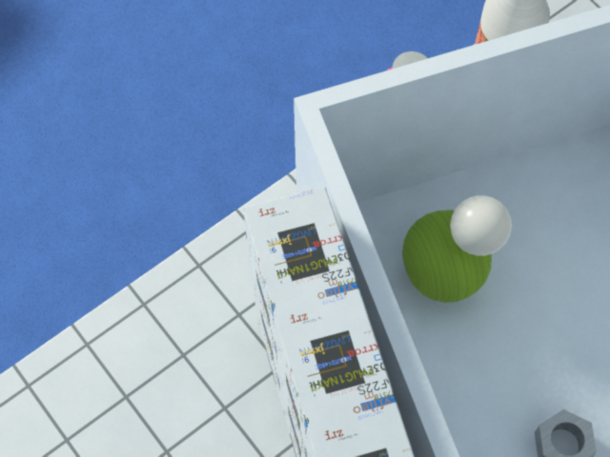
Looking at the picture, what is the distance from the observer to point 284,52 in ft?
6.552

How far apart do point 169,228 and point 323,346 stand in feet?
4.032

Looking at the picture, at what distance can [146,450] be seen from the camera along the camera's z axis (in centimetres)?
82.6

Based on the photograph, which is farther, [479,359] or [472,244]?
[479,359]

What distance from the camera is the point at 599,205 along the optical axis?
0.906 metres

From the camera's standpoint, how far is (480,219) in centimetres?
77.9

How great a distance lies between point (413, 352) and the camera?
678 mm

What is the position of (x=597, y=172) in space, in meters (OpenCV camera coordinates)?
(0.242, -0.046, 0.918)

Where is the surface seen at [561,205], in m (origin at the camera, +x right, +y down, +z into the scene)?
(0.210, -0.019, 0.906)

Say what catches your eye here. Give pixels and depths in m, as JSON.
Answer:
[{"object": "ball", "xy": [480, 226], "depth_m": 0.778}]

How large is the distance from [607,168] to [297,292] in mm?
374

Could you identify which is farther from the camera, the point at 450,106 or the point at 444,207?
the point at 444,207

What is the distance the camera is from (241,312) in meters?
0.872

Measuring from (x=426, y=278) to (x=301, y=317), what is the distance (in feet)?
0.634

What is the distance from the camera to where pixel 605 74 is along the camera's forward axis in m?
0.852

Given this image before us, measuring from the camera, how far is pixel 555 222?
2.950ft

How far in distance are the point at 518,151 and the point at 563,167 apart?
0.128 ft

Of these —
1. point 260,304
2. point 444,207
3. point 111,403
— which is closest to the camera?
point 260,304
